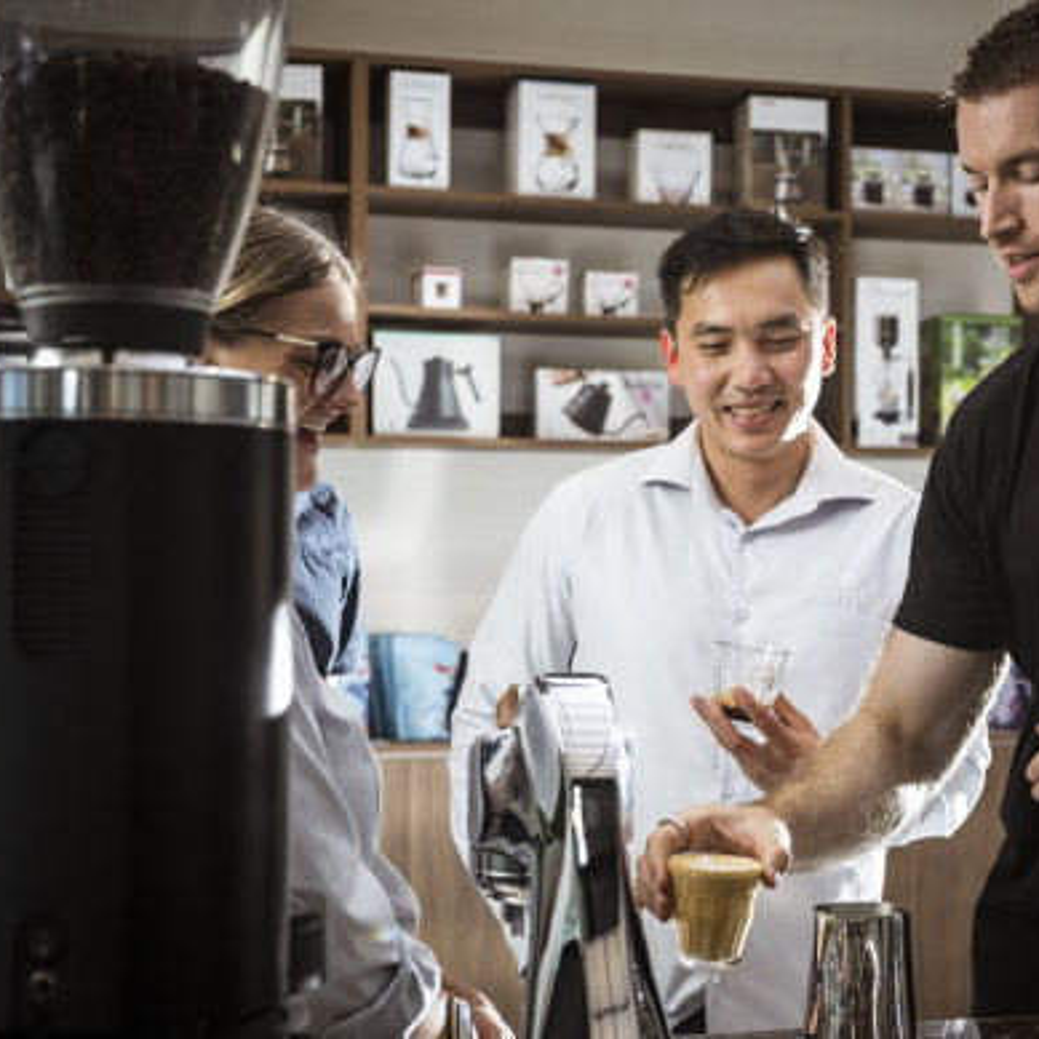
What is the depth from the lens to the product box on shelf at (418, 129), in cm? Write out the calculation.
Edge pixels: (419, 70), (418, 188)
Actual size across the line of sight ≈ 30.9 cm
Size in the image = √((419 − 418)² + (188 − 70)²) = 118 px
Focal length ≈ 1650 px
Depth = focal length × actual size ÷ size in the image = 1650 × 30.9 ÷ 118 = 432.1 cm
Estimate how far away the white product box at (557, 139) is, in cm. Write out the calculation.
Edge pixels: (551, 80), (551, 197)
Actual size across the line of sight ≈ 31.0 cm
Size in the image = 197 − 80 = 117 px
Depth = focal length × actual size ÷ size in the image = 1650 × 31.0 ÷ 117 = 437.2 cm
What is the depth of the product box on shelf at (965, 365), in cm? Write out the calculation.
Edge pixels: (934, 315), (934, 445)
Actual size across the line of sight ≈ 36.8 cm
Size in the image = 445 − 315 = 130 px
Depth = focal length × actual size ÷ size in the image = 1650 × 36.8 ÷ 130 = 467.1 cm
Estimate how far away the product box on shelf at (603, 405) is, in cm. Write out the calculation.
Edge pixels: (534, 403), (670, 407)
Actual size across the line of sight ≈ 36.9 cm
Size in the image = √((670 − 534)² + (407 − 403)²) = 136 px
Depth = focal length × actual size ÷ size in the image = 1650 × 36.9 ÷ 136 = 447.7 cm
